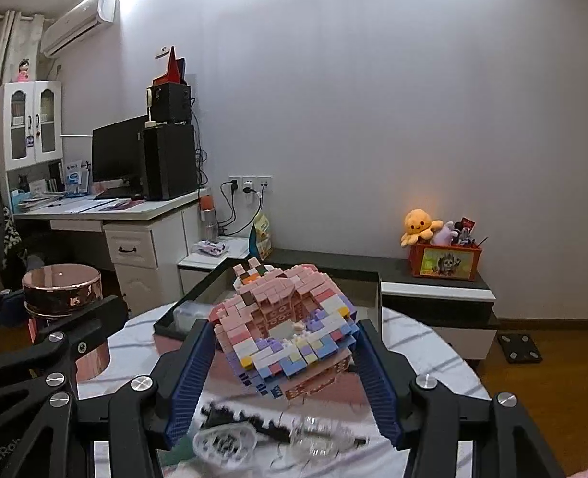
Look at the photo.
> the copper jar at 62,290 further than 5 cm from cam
Yes.
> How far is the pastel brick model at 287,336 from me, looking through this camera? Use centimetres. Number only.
10.6
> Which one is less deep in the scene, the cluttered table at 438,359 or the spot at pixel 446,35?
cluttered table at 438,359
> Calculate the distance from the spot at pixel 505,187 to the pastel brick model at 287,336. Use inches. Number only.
61.3
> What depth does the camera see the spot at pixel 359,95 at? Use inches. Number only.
49.3
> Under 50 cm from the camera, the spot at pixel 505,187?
No.
